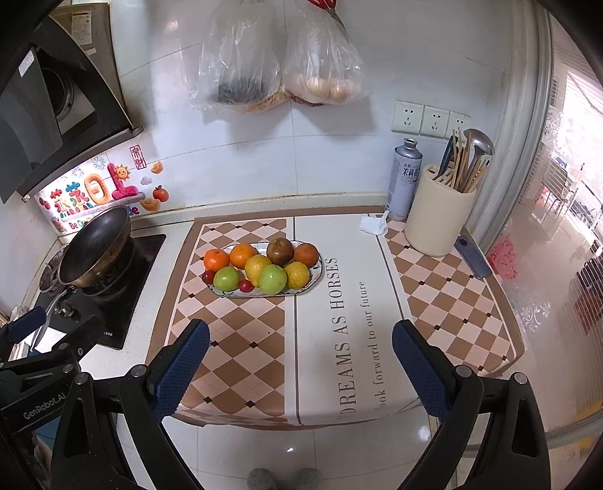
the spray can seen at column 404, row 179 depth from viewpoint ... 22.0 in
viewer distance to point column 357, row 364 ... 15.4 in
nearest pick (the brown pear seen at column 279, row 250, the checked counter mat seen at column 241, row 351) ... the checked counter mat
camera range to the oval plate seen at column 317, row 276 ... 20.1 in
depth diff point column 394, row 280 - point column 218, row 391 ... 6.1 in
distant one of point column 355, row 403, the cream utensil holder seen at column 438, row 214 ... the cream utensil holder seen at column 438, row 214
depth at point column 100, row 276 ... 17.1 in
